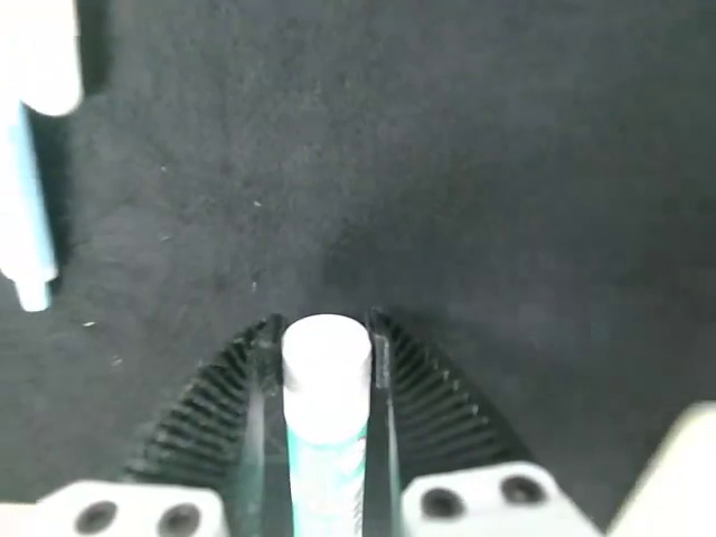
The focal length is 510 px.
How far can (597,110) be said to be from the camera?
4.14 inches

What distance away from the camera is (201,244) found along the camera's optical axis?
0.126m

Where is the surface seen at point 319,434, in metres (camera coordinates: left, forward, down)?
(0.007, 0.118, 0.040)

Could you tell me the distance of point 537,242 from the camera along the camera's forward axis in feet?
0.395

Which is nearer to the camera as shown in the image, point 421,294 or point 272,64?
point 272,64

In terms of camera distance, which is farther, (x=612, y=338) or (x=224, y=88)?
(x=612, y=338)

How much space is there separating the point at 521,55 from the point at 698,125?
0.134 ft

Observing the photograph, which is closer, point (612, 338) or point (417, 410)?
point (417, 410)

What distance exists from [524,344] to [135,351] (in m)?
0.107

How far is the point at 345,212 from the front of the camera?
0.119 m

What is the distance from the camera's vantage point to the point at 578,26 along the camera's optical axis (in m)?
0.098

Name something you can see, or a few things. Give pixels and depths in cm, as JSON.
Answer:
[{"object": "white-capped stick", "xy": [324, 387], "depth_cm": 11.3}]

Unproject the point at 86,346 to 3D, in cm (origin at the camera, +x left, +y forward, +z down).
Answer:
(7.4, 14.3, 2.4)

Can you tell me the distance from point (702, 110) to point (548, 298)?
5.2 centimetres

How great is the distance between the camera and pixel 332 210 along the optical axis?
0.119 meters

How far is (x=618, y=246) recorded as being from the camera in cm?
12.0

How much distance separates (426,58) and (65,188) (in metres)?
0.088

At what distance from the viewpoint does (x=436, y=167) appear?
0.113 meters
